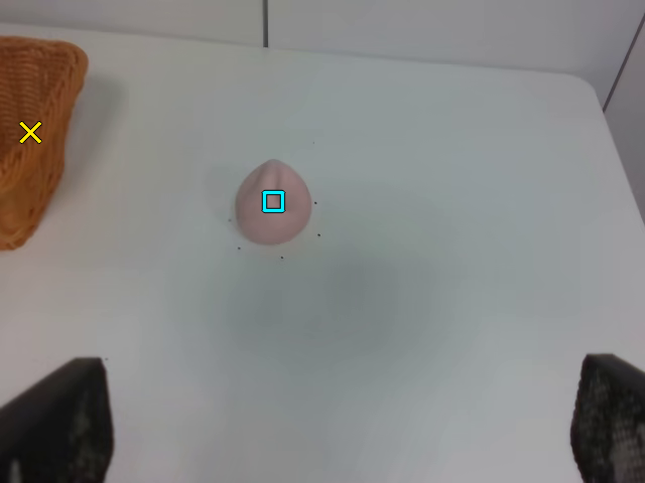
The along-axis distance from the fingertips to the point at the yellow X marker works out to 35 cm.
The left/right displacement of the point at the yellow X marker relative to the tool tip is 22 cm left.
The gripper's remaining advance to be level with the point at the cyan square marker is 35 cm.
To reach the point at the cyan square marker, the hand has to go left.
